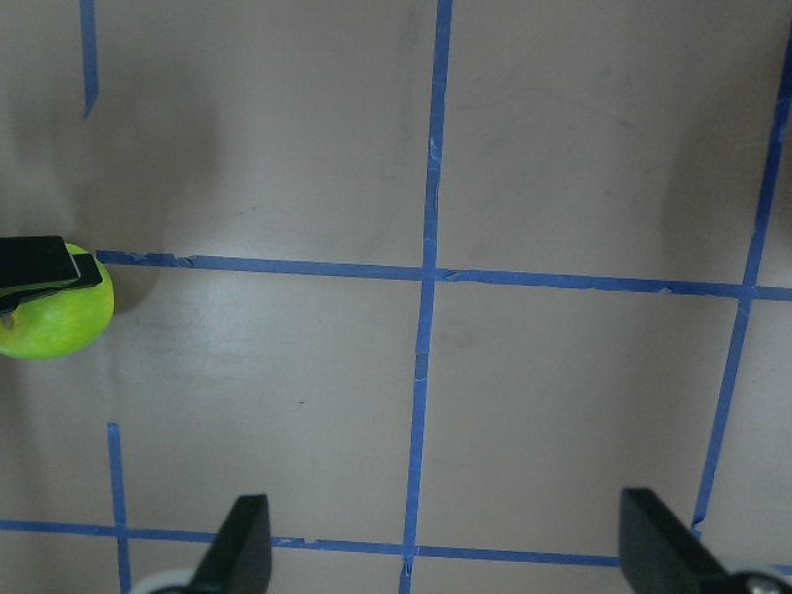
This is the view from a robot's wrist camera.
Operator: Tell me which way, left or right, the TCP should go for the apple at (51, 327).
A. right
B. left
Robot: B.
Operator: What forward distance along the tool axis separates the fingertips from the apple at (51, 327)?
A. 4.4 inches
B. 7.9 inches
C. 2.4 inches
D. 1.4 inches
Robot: B.
